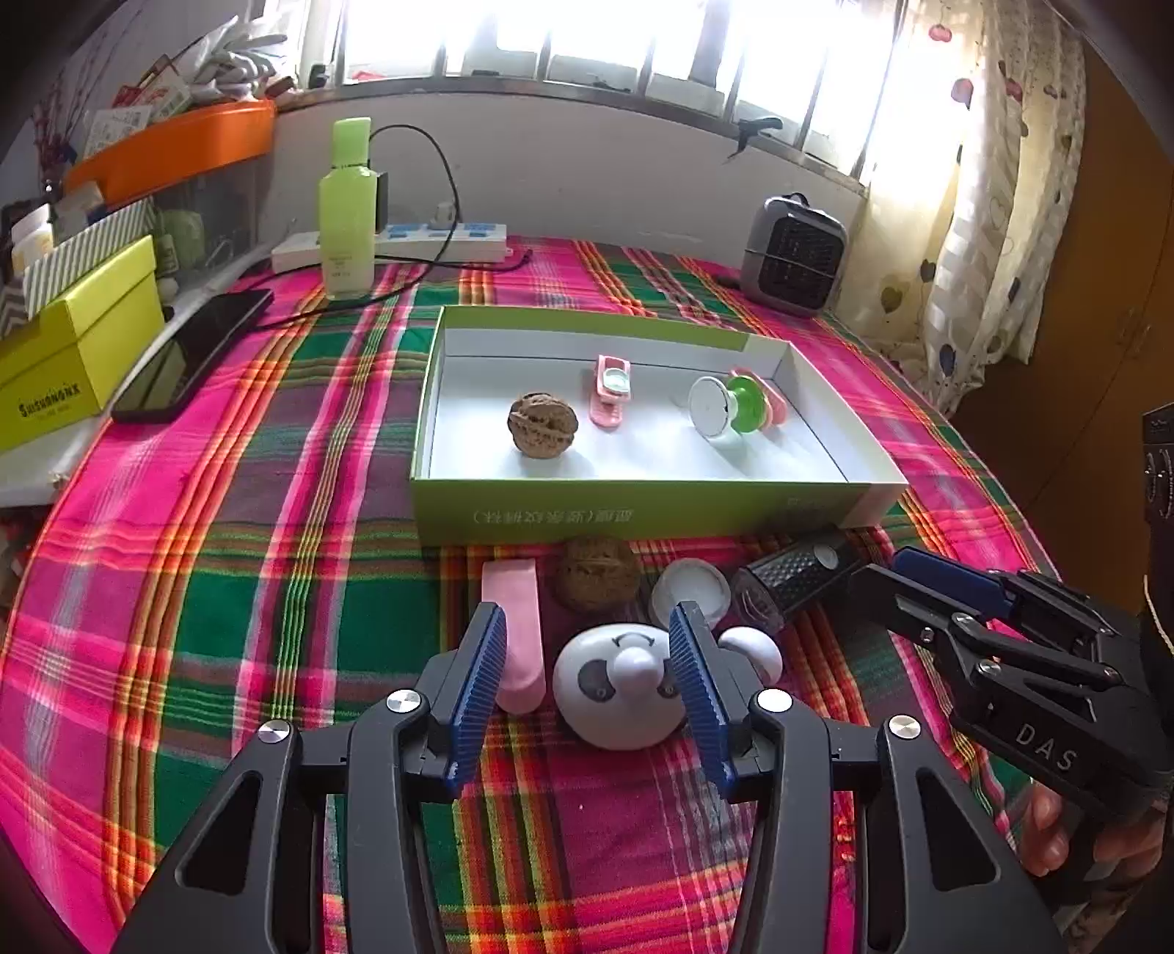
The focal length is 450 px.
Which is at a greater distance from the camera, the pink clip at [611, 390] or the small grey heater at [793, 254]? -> The small grey heater.
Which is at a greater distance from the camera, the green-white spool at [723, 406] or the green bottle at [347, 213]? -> The green bottle.
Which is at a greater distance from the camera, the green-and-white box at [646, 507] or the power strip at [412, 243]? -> The power strip.
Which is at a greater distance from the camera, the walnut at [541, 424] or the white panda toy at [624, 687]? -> The walnut.
